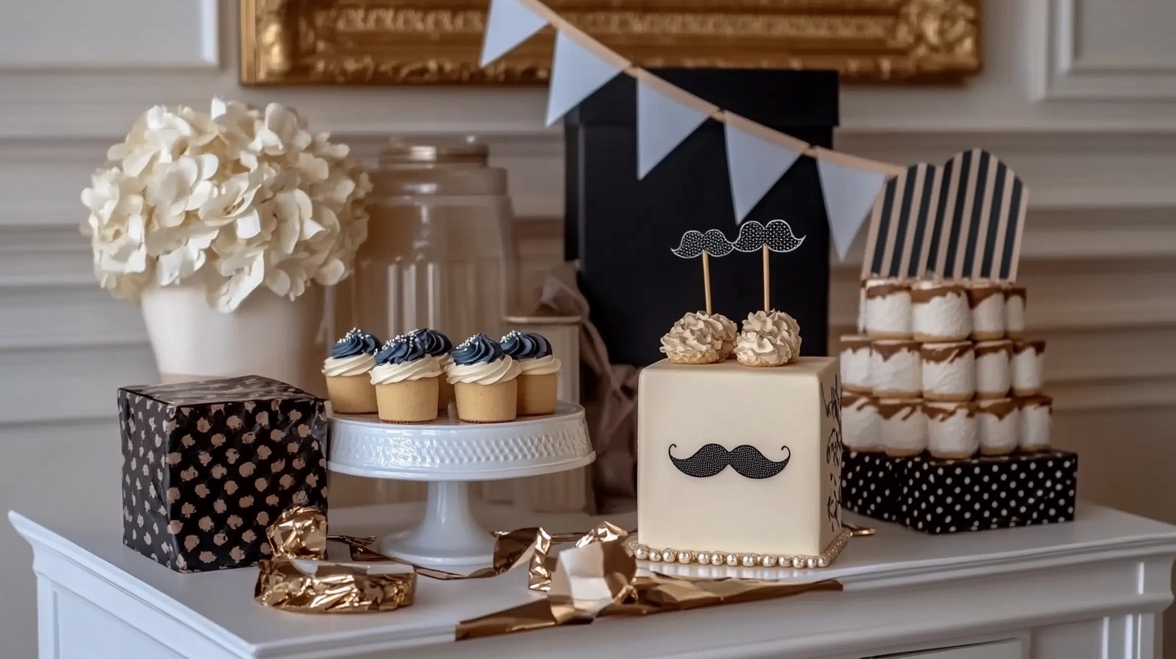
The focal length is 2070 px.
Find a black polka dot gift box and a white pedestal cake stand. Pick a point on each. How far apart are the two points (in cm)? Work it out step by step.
Black polka dot gift box: pixel (964, 489), depth ≈ 200.7 cm
White pedestal cake stand: pixel (454, 470), depth ≈ 181.9 cm
Gap across the image ≈ 48.3 cm
Depth gap = 200.7 - 181.9 = 18.8 cm
Straight-line distance = √(gap across the image² + depth gap²) = √(48.3² + 18.8²) = 51.8 cm
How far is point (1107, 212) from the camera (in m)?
2.600
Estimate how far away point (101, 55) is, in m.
2.163
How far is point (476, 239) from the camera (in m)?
2.152
